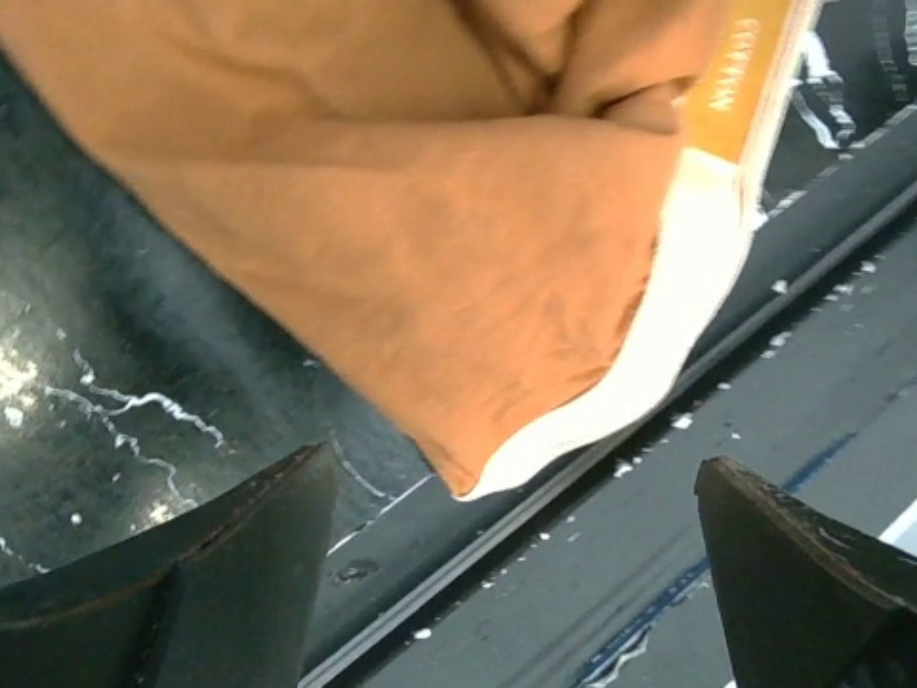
Along the gripper's pointing direction, the brown fabric @ (317, 162) lies ahead of the fingertips by 0.05m.
Horizontally, the brown fabric @ (317, 162) is offset from the gripper to the left.
